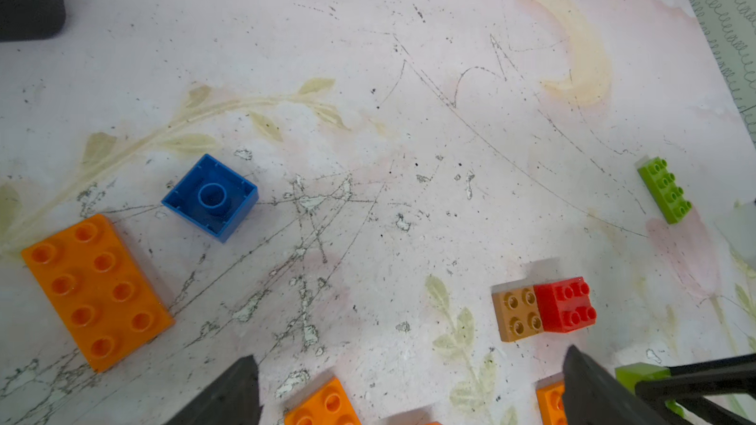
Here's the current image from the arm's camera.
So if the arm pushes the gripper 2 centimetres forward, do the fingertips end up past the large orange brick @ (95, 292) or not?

No

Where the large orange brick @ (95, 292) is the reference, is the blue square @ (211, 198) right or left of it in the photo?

Right

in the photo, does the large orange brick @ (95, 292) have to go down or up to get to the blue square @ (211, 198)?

Up

